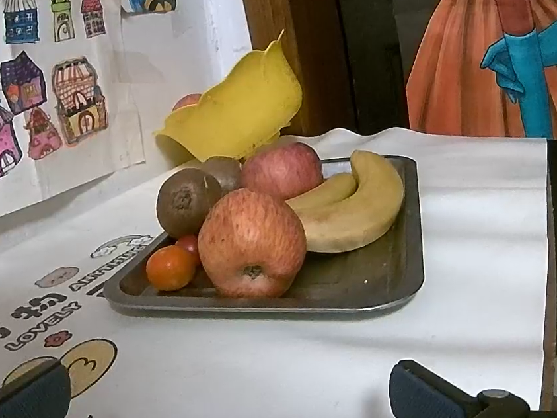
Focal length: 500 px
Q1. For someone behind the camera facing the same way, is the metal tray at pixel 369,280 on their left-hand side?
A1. No

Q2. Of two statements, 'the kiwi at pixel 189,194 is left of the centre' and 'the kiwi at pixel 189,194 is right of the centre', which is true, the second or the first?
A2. The first

